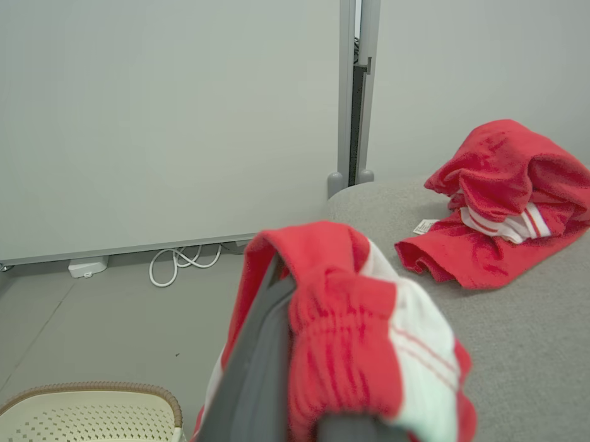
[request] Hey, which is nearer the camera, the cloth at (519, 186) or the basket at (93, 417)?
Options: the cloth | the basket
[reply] the cloth
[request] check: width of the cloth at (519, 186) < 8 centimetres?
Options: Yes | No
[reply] No
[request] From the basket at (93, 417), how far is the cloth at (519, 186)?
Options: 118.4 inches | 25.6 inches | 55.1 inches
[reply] 25.6 inches
